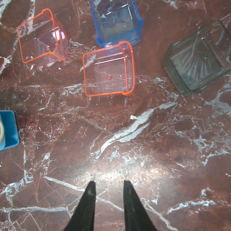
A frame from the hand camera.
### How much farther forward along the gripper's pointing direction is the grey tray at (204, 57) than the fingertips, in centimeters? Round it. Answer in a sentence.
In the pointing direction, the distance still to close between the jaws and the grey tray at (204, 57) is 10 cm.

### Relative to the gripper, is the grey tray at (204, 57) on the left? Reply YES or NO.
NO

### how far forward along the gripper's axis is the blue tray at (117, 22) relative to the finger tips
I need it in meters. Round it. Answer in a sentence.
The approach-axis offset between the TCP and the blue tray at (117, 22) is 0.15 m.

